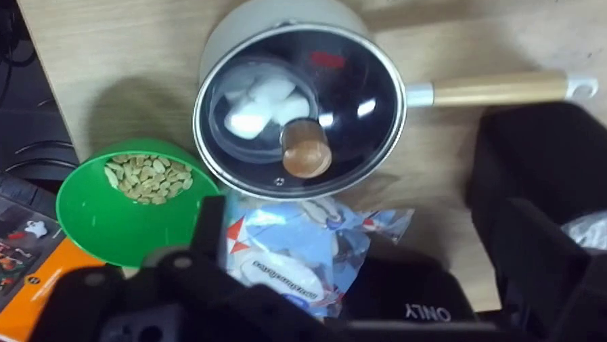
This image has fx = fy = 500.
Q: Please estimate how far the point at (80, 316) lies from the green bowl at pixel (123, 234). Roughly is fine. Tell me briefly.
A: My estimate is 16 inches.
Q: Of the point at (80, 316) and the green bowl at pixel (123, 234), which has the smaller depth? Tell me briefly.
A: That's the point at (80, 316).
Q: What's the range from the camera to the point at (284, 303)? Roughly is fine. Tell me briefly.
A: That's 4 inches.
Q: Say the depth of the point at (347, 36). Roughly is fine. Tell me briefly.
A: That's 14 inches.
Q: Depth estimate for the point at (486, 167), please. Roughly is fine. Tell me briefly.
A: 20 inches.
Q: Depth to the point at (94, 326), please. Roughly is fine. Tell me briefly.
A: The camera is 4 inches from the point at (94, 326).
Q: The point at (455, 108): less than 10 inches from camera? Answer yes or no.
A: no
